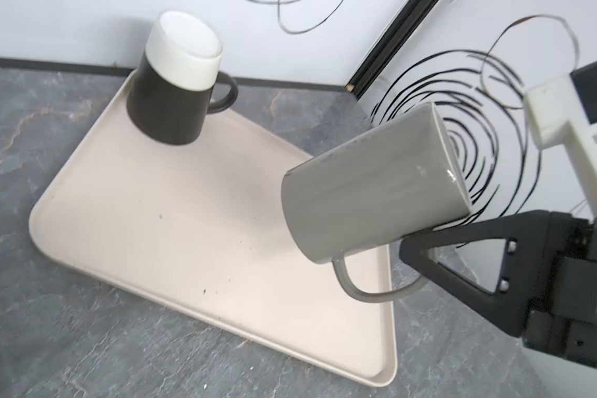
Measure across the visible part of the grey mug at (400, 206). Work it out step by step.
Real span ≈ 11.5 cm
Endpoints: (304, 254), (462, 176)
Span in the image = √((462 - 304)² + (254 - 176)²) = 176 px
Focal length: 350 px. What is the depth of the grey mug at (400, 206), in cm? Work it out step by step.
Distance from the camera = focal length × real span / span in the image = 350 × 11.5 / 176 = 22.9 cm
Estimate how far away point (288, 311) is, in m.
0.364
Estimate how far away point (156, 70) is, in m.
0.341
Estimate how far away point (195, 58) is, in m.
0.330
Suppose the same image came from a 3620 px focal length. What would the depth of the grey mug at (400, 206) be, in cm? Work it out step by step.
Distance from the camera = focal length × real span / span in the image = 3620 × 11.5 / 176 = 236.5 cm
